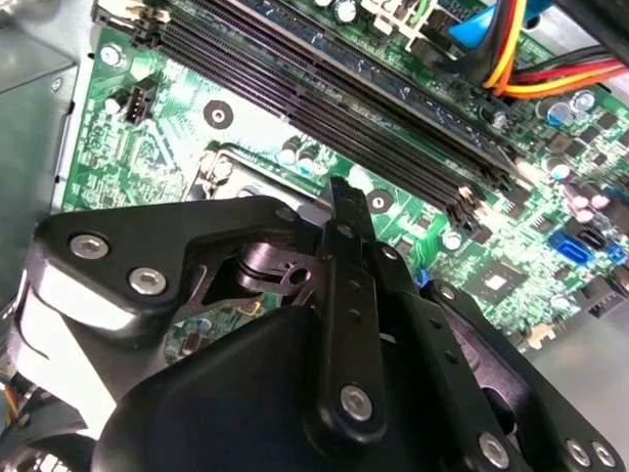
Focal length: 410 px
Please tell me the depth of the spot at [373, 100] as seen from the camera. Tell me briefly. The camera is separated from the spot at [373, 100] by 14.6cm.
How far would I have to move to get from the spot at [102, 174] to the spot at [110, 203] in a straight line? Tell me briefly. The estimated distance from the spot at [110, 203] to the spot at [102, 174] is 1.5cm.
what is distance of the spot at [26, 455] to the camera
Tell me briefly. Seen from the camera, the spot at [26, 455] lies at a depth of 17.0cm.
